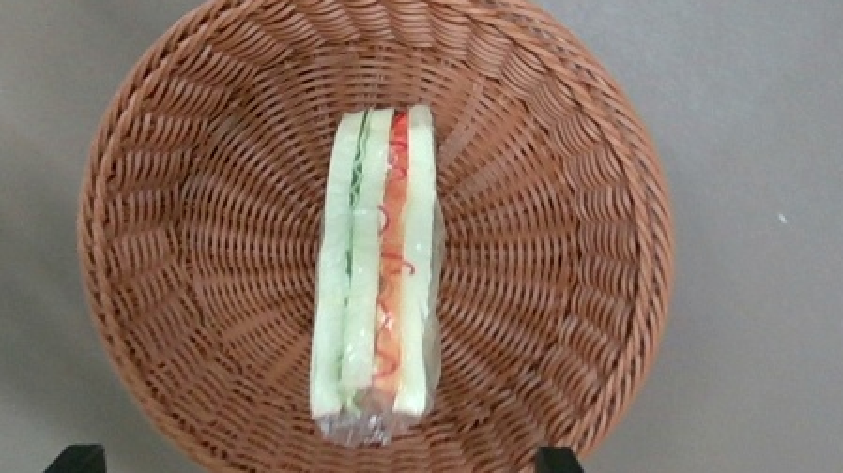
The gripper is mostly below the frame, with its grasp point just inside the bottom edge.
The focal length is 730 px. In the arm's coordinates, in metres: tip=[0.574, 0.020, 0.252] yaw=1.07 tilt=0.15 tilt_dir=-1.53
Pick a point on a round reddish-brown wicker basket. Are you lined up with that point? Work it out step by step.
Round reddish-brown wicker basket: pixel (211, 152)
Where the gripper would land: (395, 261)
Error right in the picture ≈ -0.108 m
Error up in the picture ≈ 0.033 m
Picture right, in the arm's axes = (cos(yaw), sin(yaw)) = (cos(1.07), sin(1.07)) = (0.480, 0.877)
Picture up, in the arm's axes = (-sin(yaw), cos(yaw)) = (-0.877, 0.480)
Move = error right × picture right + error up × picture up = -0.108 × (0.480, 0.877) + 0.033 × (-0.877, 0.480) = (-0.081, -0.079) m
Goal = tip + move = (0.574, 0.020) + (-0.081, -0.079) = (0.493, -0.059) m
Distance to move = √((-0.081)² + (-0.079)²) = 0.113 m
Lined up (within 0.02 m)? 0.113 ≥ 0.02, so no
